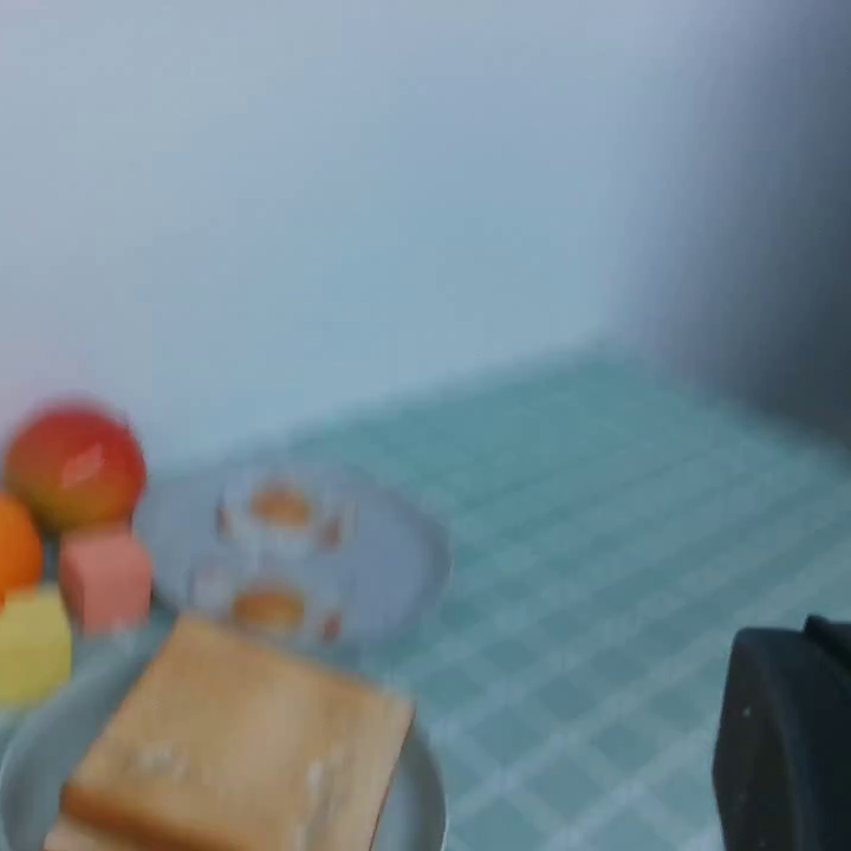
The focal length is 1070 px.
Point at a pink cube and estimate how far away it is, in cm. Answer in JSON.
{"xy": [103, 557], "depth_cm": 54.7}
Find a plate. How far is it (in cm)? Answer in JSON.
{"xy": [56, 734], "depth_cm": 47.5}
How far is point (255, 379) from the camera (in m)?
0.717
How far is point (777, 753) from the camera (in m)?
0.095
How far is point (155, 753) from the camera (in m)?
0.419
